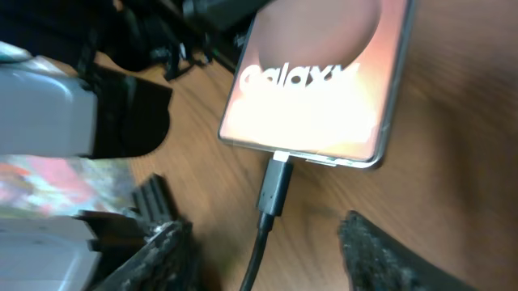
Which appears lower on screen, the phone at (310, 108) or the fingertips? the fingertips
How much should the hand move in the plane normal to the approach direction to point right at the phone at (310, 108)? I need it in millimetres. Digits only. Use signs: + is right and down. (21, -41)
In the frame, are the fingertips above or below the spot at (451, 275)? above
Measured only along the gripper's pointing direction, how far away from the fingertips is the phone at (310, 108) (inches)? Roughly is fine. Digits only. 1
